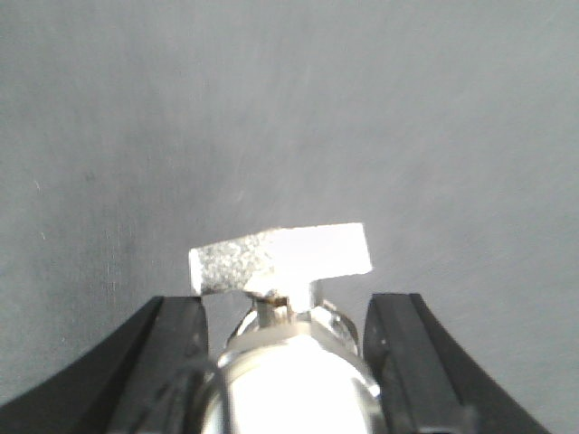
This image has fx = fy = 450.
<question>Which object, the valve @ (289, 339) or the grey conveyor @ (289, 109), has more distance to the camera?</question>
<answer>The grey conveyor.</answer>
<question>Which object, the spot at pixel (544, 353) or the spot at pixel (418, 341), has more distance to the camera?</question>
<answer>The spot at pixel (544, 353).</answer>
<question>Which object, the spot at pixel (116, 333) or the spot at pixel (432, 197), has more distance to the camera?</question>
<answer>The spot at pixel (432, 197).</answer>
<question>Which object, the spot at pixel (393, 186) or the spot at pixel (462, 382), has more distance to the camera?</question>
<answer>The spot at pixel (393, 186).</answer>
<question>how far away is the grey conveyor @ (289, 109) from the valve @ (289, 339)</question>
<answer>About 12.6 inches.</answer>
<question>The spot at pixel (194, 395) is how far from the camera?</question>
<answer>About 3.3 inches.</answer>
